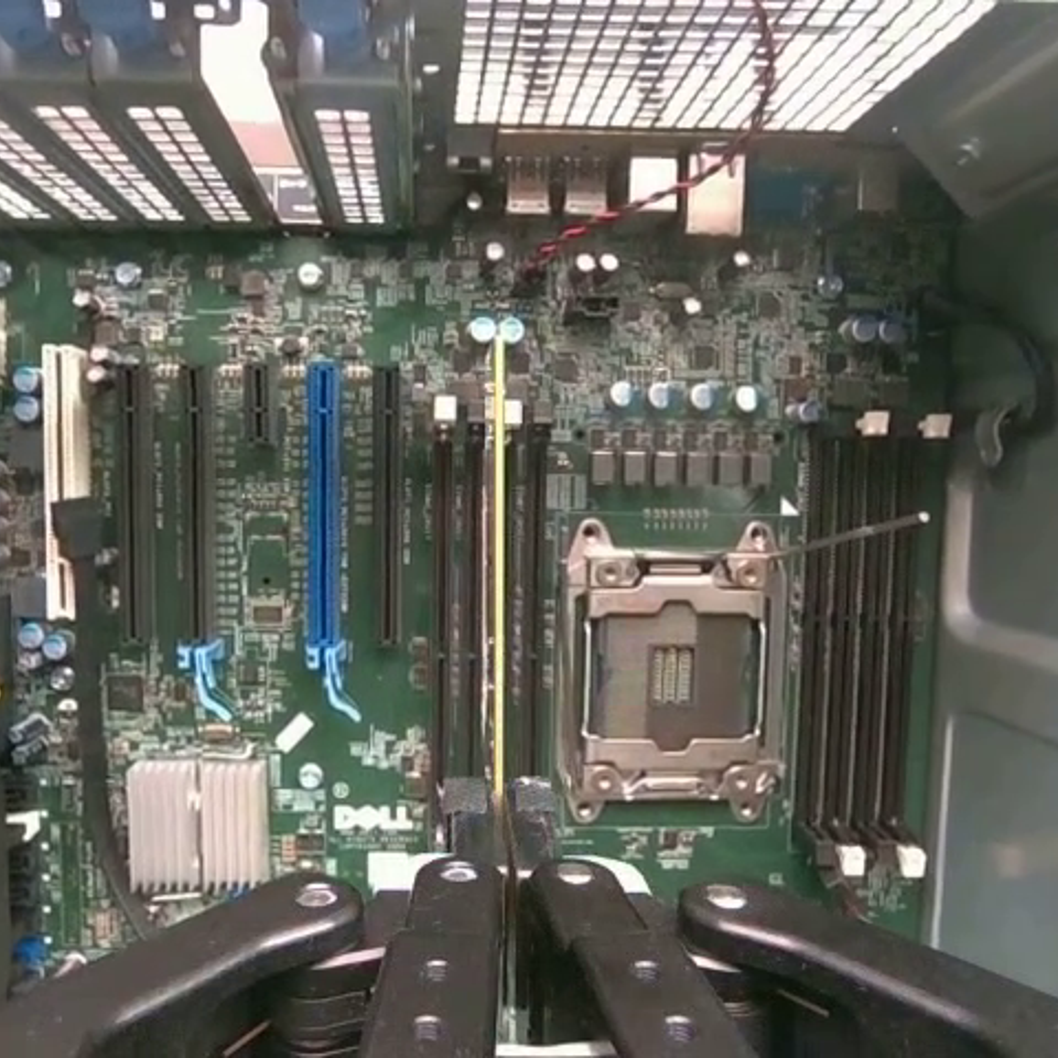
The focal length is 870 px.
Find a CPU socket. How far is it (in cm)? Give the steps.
Location: (673, 655)
Endpoints: (669, 798), (672, 551)
Span in pixels = √((672 - 669)² + (798 - 551)²) = 247 px
True span ≈ 8.4 cm
Depth = focal length · true span / span in pixels = 870 · 8.4 / 247 = 29.6 cm
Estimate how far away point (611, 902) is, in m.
0.102
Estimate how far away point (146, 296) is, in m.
0.282
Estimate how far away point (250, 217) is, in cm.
26.6
